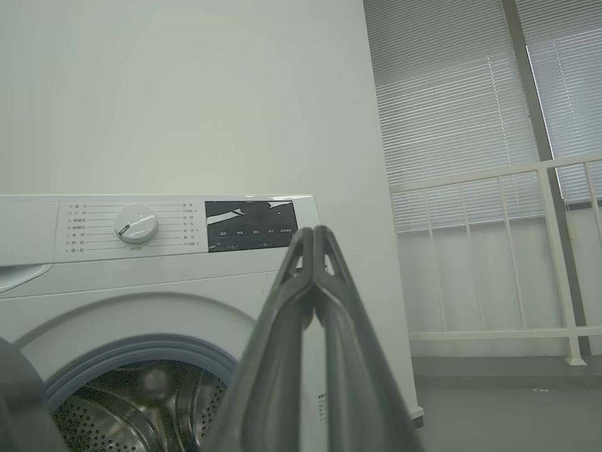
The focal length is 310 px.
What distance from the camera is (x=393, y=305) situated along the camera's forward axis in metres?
1.292

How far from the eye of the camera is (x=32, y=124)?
0.835 m

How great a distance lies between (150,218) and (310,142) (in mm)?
853

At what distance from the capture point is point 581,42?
1.527 meters

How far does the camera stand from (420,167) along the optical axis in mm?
1914

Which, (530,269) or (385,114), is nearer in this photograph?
(530,269)

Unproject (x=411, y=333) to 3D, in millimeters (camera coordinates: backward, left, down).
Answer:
(-1861, -672, 657)

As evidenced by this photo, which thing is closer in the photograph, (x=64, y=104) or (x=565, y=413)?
(x=64, y=104)

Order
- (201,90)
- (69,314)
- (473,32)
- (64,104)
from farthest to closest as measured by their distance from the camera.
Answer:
1. (473,32)
2. (201,90)
3. (64,104)
4. (69,314)

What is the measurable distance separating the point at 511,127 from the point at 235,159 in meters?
1.631

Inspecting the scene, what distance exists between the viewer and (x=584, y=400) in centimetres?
119.8

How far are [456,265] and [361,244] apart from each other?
0.918 meters

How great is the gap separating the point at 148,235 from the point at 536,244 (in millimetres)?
1940

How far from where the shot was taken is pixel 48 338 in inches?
16.10

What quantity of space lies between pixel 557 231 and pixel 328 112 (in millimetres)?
1387

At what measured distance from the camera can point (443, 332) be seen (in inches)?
71.50

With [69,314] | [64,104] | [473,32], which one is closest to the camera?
[69,314]

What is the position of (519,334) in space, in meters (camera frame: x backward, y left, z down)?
(-1.624, -1.201, 0.599)

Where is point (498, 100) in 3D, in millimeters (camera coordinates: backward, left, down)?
(-1732, -1177, -747)

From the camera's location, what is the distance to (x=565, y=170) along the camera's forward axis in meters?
1.561

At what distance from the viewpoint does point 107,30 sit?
0.957 meters

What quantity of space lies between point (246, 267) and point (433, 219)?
166.5 centimetres

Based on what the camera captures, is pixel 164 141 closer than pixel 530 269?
Yes
